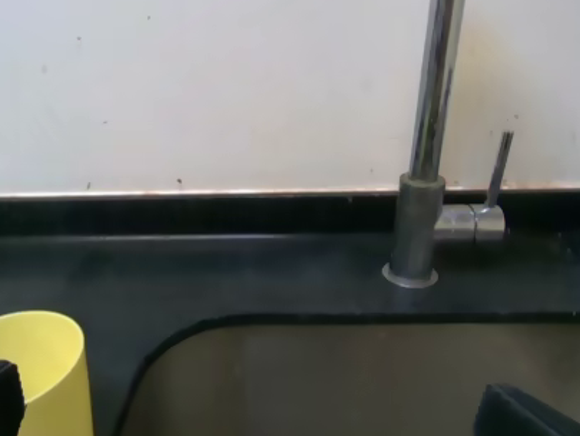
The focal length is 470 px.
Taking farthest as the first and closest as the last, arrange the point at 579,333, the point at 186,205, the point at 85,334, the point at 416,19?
the point at 186,205, the point at 416,19, the point at 579,333, the point at 85,334

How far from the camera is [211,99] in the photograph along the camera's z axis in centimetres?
46.1

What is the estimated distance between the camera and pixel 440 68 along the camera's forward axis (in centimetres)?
37.5

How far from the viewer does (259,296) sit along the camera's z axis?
1.330 feet

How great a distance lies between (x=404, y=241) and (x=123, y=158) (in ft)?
0.957

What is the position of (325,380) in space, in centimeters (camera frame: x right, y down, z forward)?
(2.9, 13.6, 39.0)

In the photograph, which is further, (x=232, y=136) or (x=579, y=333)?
(x=232, y=136)

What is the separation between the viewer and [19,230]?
19.32 inches

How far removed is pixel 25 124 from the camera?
1.512 feet

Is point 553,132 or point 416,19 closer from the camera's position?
point 416,19

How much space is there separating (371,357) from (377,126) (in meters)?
0.226

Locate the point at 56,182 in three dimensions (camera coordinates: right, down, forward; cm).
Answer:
(-25.2, -3.8, 48.6)

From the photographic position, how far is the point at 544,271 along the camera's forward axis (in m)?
0.454

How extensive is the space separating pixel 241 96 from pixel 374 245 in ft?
0.657

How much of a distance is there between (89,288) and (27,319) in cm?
16.5

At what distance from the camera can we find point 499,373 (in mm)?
393

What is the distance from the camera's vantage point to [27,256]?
46.4 cm

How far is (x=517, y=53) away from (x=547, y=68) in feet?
0.110

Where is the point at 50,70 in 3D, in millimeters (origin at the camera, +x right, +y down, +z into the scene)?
(-234, -144, 442)

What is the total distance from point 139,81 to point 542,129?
404mm

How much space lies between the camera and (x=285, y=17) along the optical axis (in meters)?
0.436

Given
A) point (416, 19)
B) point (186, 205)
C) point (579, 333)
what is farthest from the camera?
point (186, 205)

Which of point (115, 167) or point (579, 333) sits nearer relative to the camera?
point (579, 333)
